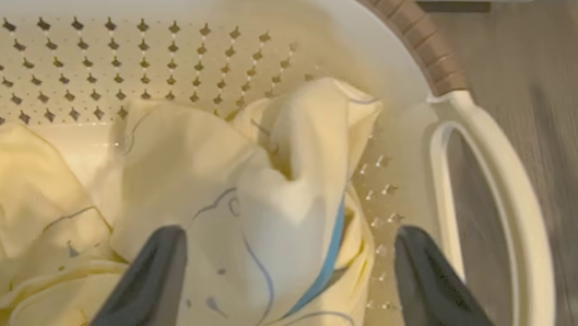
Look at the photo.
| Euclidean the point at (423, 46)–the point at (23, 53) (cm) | 15.3 |
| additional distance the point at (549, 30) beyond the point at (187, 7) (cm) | 21.5 |
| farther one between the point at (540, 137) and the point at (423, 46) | point at (540, 137) |
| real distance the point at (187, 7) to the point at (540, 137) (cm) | 29.0 |
